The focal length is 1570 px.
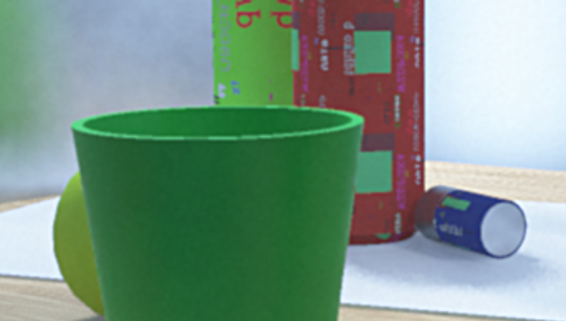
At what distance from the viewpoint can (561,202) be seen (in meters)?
0.824

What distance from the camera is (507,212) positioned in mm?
670

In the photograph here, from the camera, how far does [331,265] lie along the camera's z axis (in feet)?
1.396

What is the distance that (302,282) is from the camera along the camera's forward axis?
16.41 inches

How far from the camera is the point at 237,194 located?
0.402 metres

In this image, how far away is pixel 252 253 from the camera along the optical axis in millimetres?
407
